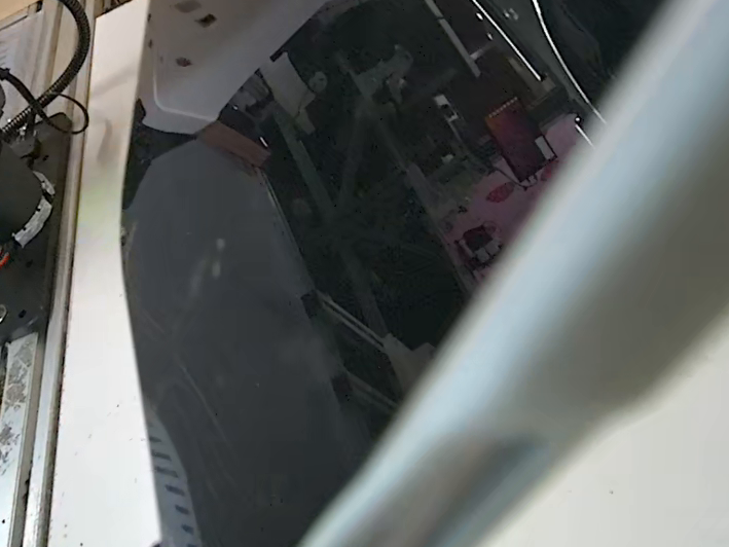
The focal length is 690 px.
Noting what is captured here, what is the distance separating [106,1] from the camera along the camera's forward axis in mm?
661

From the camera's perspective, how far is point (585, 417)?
5.0 cm

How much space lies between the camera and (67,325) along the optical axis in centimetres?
43.6

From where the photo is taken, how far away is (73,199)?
493 mm

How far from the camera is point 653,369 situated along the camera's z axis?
1.90 inches

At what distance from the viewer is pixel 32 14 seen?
65.0 centimetres

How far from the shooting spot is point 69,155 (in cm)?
51.8
